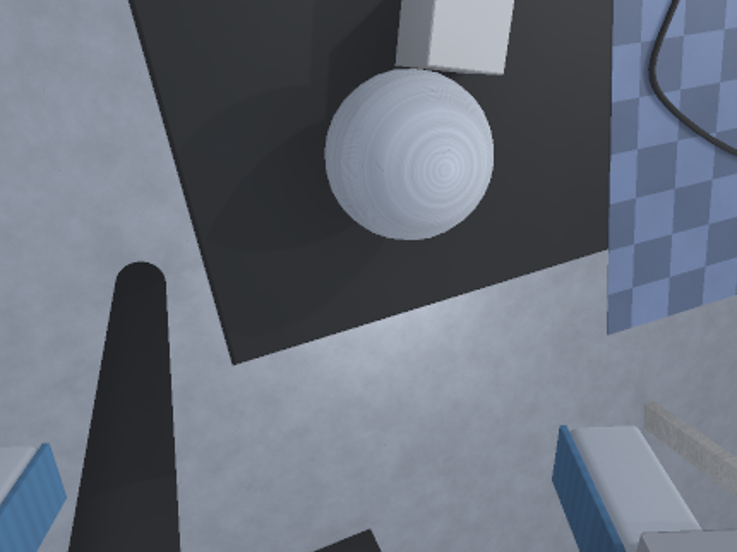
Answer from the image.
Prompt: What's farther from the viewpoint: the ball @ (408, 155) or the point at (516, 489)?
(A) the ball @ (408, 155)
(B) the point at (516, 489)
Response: (B)

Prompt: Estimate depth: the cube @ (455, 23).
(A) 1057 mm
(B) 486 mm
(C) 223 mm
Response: (C)

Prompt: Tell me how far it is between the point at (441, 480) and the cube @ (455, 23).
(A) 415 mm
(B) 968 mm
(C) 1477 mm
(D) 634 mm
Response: (C)

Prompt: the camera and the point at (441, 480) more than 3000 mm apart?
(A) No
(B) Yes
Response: (A)

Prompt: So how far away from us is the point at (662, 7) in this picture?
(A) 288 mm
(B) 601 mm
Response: (A)

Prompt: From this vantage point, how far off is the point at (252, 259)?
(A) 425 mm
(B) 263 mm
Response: (B)

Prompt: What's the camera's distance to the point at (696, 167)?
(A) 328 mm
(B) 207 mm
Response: (A)

